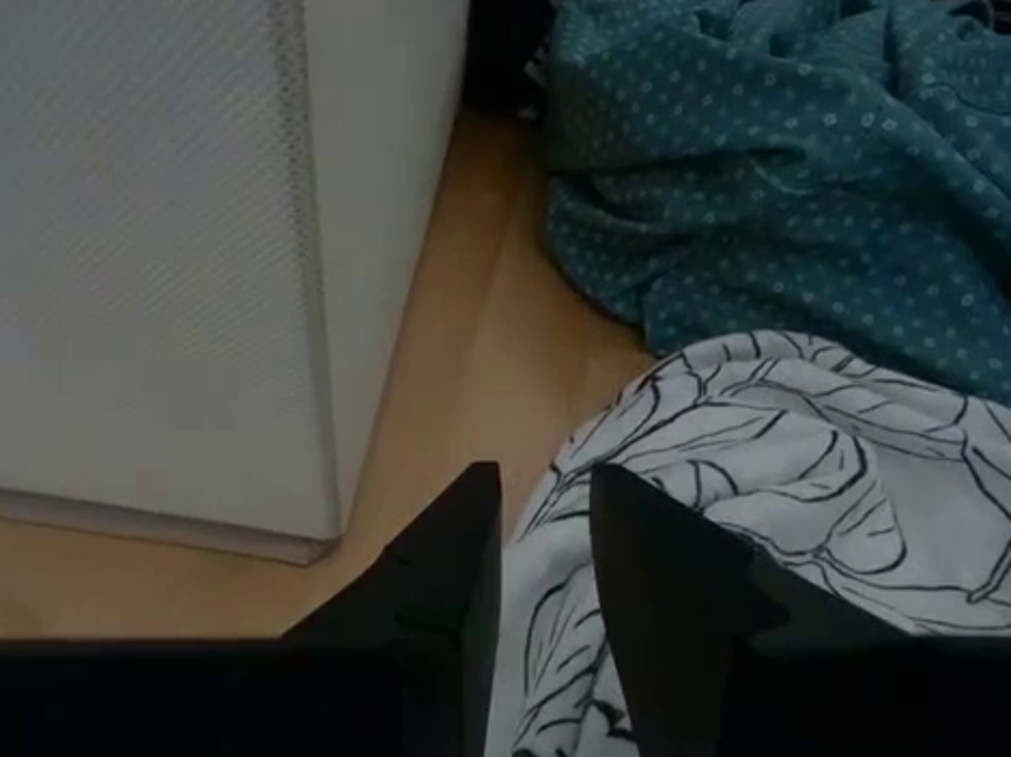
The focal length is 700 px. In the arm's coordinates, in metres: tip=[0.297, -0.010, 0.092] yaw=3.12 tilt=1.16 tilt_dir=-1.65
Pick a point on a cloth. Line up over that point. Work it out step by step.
Cloth: pixel (945, 508)
Going straight down, the gripper lands at: (505, 634)
Offset right in the image ≈ 0.127 m
Offset up in the image ≈ 0.048 m
Image right, in the arm's axes = (cos(yaw), sin(yaw)) = (cos(3.12), sin(3.12)) = (-1.000, 0.022)
Image up, in the arm's axes = (-sin(yaw), cos(yaw)) = (-0.022, -1.000)
Move = offset right × image right + offset up × image up = 0.127 × (-1.000, 0.022) + 0.048 × (-0.022, -1.000) = (-0.128, -0.045) m
Target = tip + move = (0.297, -0.010) + (-0.128, -0.045) = (0.169, -0.055) m
Length of the move = √((-0.128)² + (-0.045)²) = 0.136 m
Lined up before moving (within 0.02 m)? 0.136 ≥ 0.02, so no
